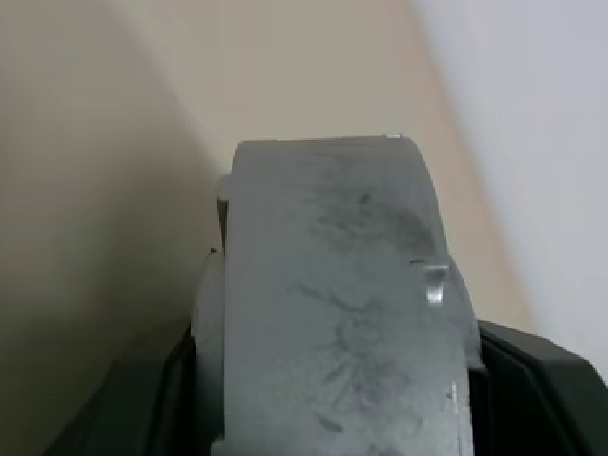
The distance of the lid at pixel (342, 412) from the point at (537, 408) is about 0.022 m.
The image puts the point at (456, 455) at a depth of 0.067 m.
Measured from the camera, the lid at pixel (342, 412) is 0.067 m away.
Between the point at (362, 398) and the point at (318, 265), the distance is 0.017 m.
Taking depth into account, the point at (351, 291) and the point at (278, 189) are 0.019 m apart.
